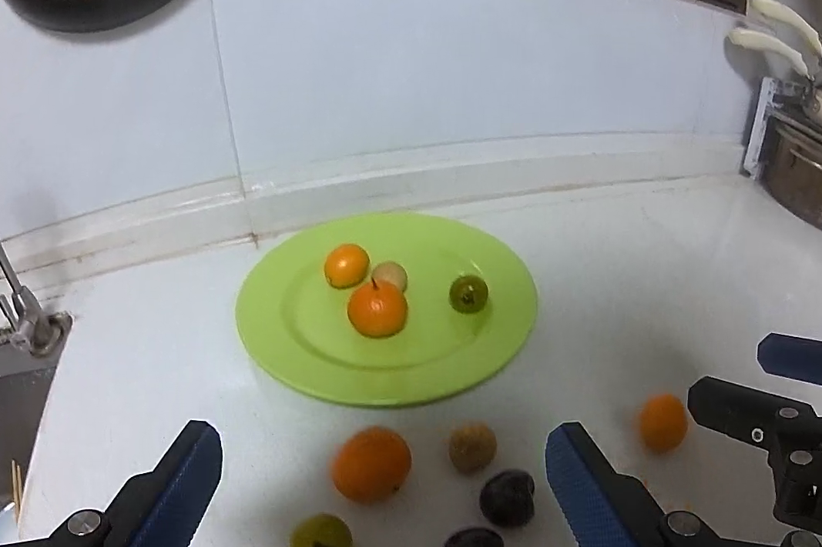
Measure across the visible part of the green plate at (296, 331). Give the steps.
Actual size ≈ 21.5 cm
Edge pixels: (236, 316), (536, 303)
Size in the image = √((536 − 236)² + (316 − 303)²) = 300 px
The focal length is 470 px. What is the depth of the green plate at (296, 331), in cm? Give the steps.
Depth = focal length × actual size ÷ size in the image = 470 × 21.5 ÷ 300 = 33.7 cm
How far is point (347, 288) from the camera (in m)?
0.37
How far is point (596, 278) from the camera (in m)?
0.38
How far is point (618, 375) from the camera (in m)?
0.29
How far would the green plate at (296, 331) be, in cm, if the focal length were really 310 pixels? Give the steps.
Depth = focal length × actual size ÷ size in the image = 310 × 21.5 ÷ 300 = 22.2 cm
